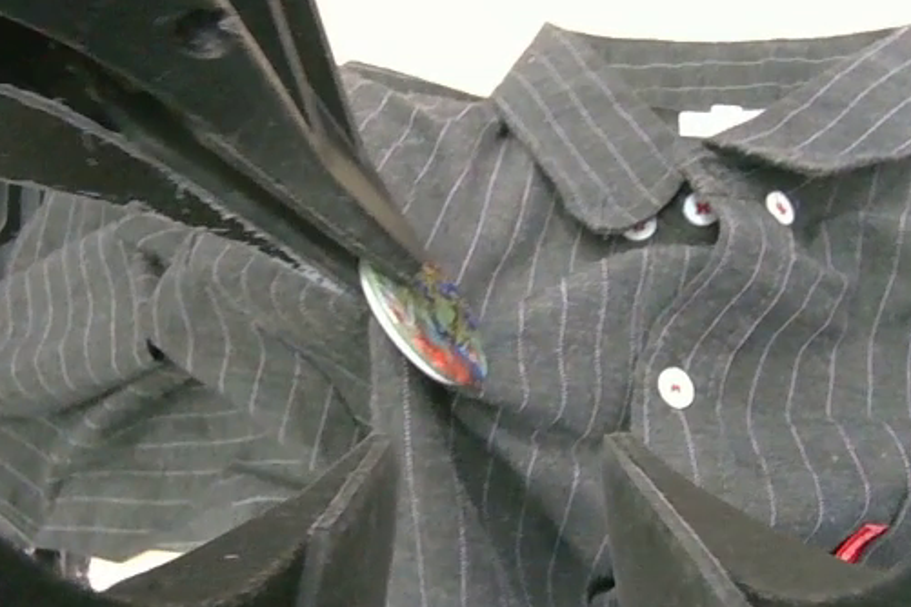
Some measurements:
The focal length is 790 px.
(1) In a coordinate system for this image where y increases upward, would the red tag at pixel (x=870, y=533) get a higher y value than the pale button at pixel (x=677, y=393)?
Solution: No.
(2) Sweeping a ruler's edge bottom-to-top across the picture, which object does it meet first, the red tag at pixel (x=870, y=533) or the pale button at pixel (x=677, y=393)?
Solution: The red tag.
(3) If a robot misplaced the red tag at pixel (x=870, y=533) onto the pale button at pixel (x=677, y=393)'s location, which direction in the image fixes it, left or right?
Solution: Right.
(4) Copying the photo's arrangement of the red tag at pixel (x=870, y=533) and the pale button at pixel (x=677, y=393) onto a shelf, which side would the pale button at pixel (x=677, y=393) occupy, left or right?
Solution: Left.
